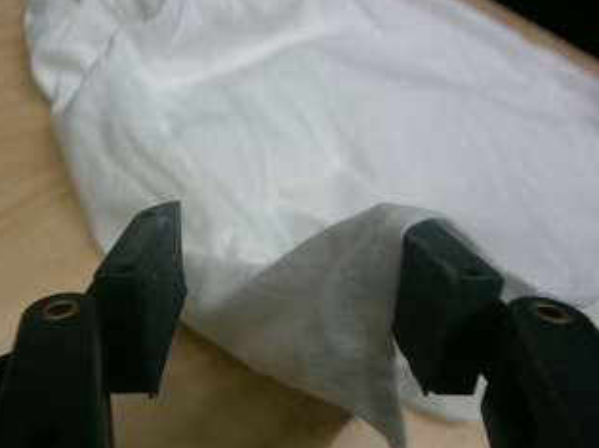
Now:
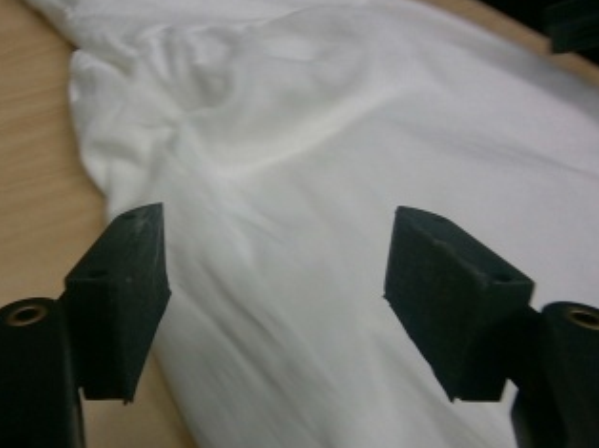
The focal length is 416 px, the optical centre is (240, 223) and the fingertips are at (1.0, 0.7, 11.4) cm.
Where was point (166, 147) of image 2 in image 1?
[109, 60]
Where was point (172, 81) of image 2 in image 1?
[117, 4]
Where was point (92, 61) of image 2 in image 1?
out of view
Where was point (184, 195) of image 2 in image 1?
[122, 100]
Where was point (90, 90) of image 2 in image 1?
[42, 11]
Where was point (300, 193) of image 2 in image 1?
[227, 101]
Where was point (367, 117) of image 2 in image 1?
[295, 42]
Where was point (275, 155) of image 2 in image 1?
[207, 69]
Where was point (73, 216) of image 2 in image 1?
[23, 121]
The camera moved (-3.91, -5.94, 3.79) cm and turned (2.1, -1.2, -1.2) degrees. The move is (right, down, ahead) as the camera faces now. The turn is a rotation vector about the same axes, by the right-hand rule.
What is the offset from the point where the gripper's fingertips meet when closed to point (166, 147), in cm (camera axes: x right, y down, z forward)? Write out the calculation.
Match in image 1: (109, 60)
Lens distortion: small
With the camera's turn undone = (109, 60) rotated by (-2.1, 1.2, 1.2) degrees = (123, 76)
Parallax in y = 76 - 147 = -71 px
Pixels from centre = 76 - 223 = -147 px
Depth = (focal length * move down - pixels from centre * move ahead) / parallax = (416 * (-5.94) - (-147) * 3.79) / (-71) = (-2471.04 - (-557.13)) / (-71) = -1913.91 / (-71) = 27.0 cm
Right of the camera = (x - centre x) * depth / focal length = (166 - 240) * 27.0 / 416 = -4.8 cm
Down from the camera = (y - centre y) * depth / focal length = (147 - 223) * 27.0 / 416 = -4.9 cm
Offset = (right, down, depth) - fingertips = (-4.8, -4.9, 27.0) - (1.0, 0.7, 11.4) = (-5.8, -5.6, 15.6) cm
Between the fingers? no
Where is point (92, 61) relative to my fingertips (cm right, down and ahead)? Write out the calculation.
Match in image 1: out of view, so can't triangulate
Depth by eye: about 30.4 cm
Right of the camera = (x - centre x) * depth / focal length = (92 - 240) * 30.4 / 416 = -10.8 cm
Down from the camera = (y - centre y) * depth / focal length = (61 - 223) * 30.4 / 416 = -11.8 cm
Offset = (right, down, depth) - fingertips = (-10.8, -11.8, 30.4) - (1.0, 0.7, 11.4) = (-11.8, -12.5, 19.0) cm
Between the fingers? no
